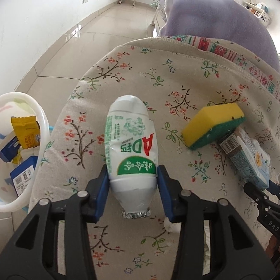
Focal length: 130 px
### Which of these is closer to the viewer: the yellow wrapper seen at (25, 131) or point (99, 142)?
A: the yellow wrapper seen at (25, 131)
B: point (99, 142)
B: point (99, 142)

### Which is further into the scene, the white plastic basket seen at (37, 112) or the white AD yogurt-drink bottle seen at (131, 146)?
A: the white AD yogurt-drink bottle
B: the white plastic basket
B: the white plastic basket

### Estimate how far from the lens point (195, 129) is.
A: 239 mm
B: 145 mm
B: 145 mm

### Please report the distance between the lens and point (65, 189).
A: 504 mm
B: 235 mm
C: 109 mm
C: 109 mm

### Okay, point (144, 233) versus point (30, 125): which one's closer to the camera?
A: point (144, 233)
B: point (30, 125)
A: point (144, 233)

